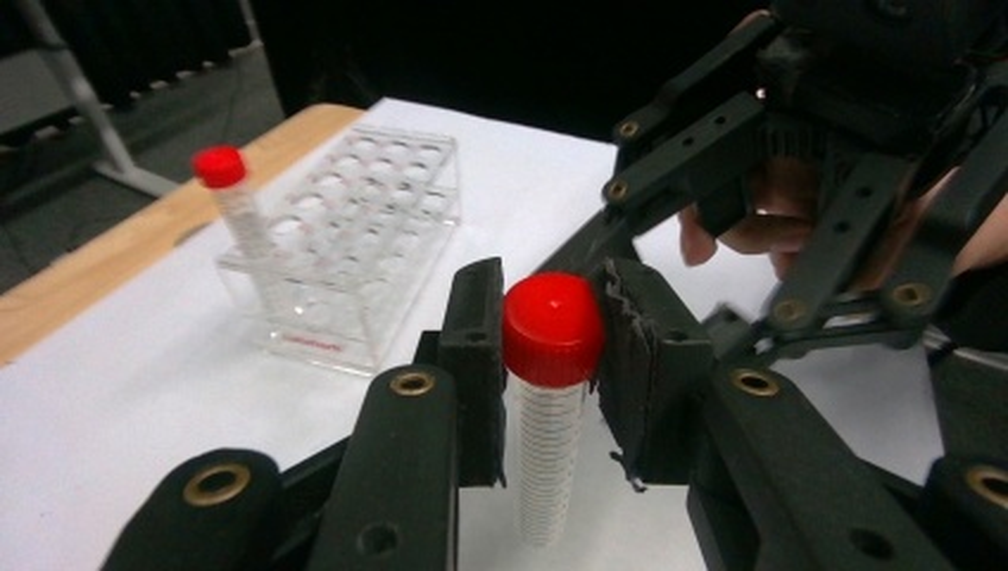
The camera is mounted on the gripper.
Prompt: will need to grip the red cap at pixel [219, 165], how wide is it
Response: 1.9 centimetres.

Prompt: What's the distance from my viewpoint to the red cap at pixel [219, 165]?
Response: 23.0 centimetres.

